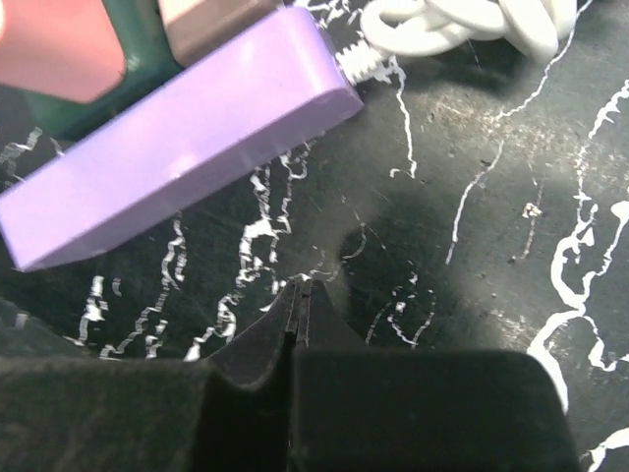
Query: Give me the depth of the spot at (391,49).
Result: 14.3 cm
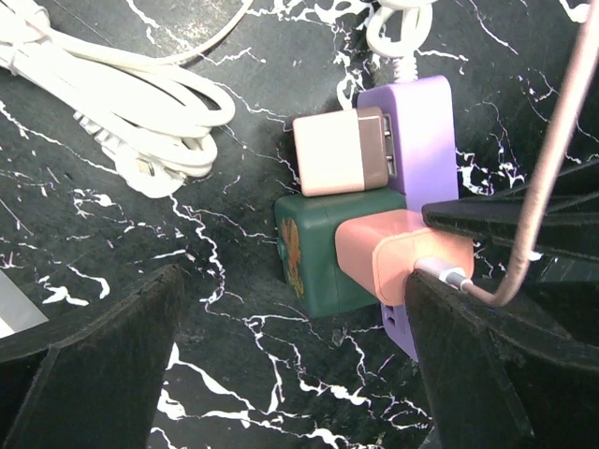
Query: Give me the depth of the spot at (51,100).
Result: 19.7 cm
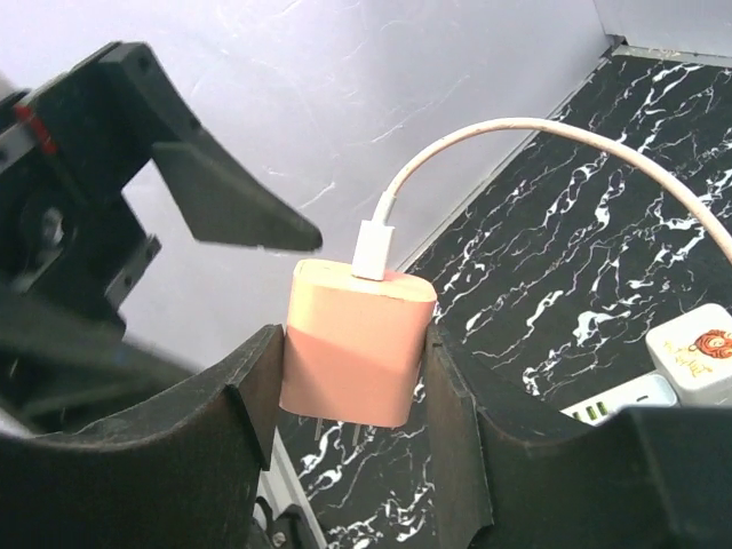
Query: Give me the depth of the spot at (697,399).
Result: 32.8 cm
